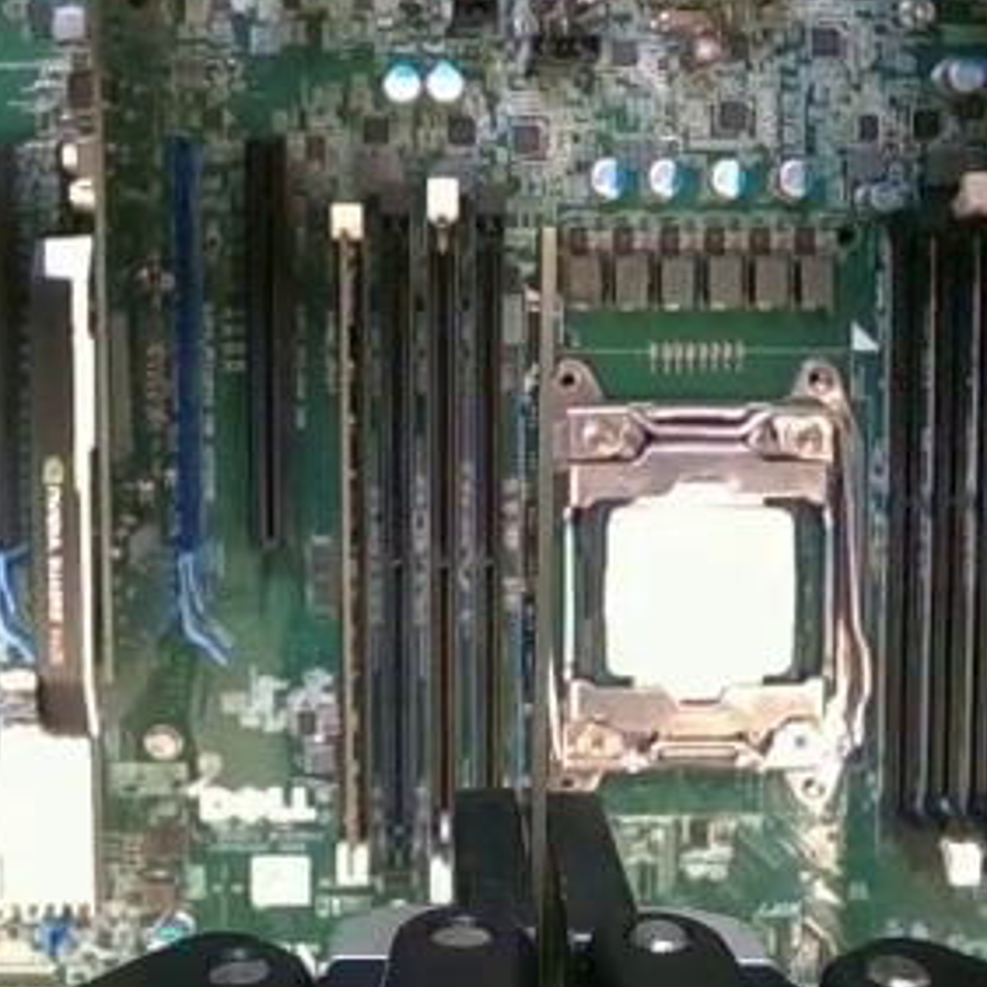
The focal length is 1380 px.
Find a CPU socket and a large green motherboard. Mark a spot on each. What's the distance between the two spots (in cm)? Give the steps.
CPU socket: pixel (712, 533), depth ≈ 30.7 cm
Large green motherboard: pixel (243, 264), depth ≈ 30.9 cm
Gap across the image ≈ 12.1 cm
Depth gap = 30.9 - 30.7 = 0.2 cm
Distance = √(gap across the image² + depth gap²) = √(12.1² + 0.2²) = 12.1 cm
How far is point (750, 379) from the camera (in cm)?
31.2
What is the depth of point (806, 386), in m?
0.312
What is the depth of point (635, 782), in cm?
31.5
